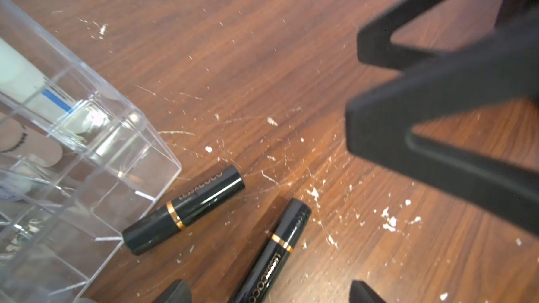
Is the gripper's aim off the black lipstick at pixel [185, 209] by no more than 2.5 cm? no
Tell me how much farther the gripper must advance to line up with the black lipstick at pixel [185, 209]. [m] 0.045
